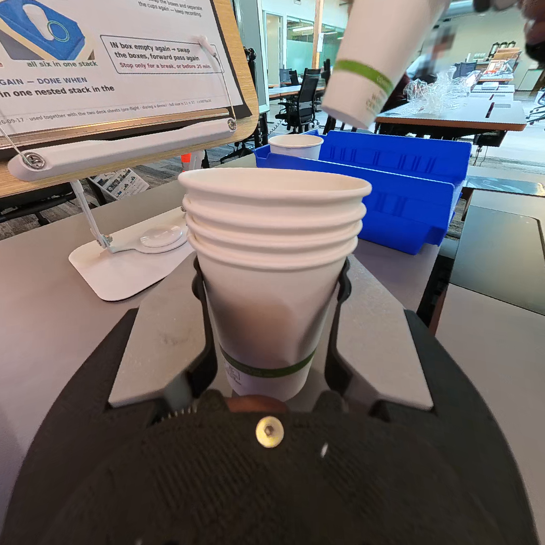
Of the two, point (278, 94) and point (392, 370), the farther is point (278, 94).
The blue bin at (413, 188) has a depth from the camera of 26.2 cm.
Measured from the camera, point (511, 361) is 19.8 cm away.
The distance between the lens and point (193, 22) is 25.0 cm.
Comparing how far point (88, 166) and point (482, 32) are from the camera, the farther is point (482, 32).
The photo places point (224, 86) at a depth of 28.1 cm.
